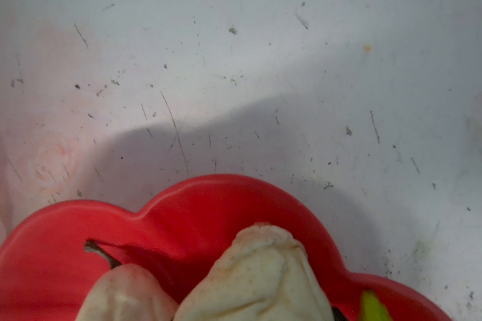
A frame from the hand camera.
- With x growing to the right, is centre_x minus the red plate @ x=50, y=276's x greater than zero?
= yes
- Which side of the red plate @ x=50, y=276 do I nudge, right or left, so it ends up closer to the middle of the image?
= left
